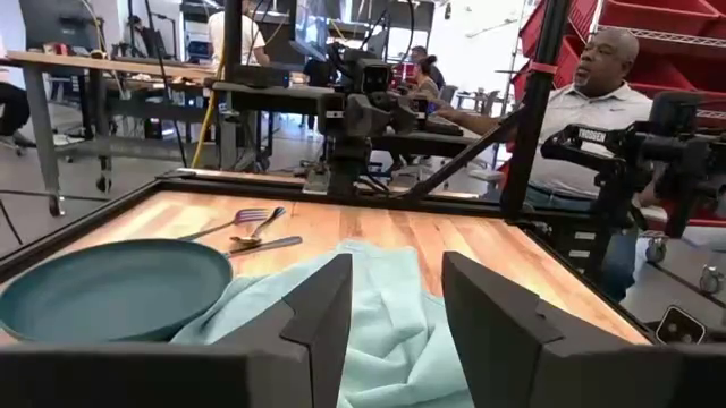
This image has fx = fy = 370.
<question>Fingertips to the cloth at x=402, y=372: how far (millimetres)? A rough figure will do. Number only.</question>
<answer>252</answer>
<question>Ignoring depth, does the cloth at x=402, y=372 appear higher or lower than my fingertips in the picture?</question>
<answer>lower</answer>
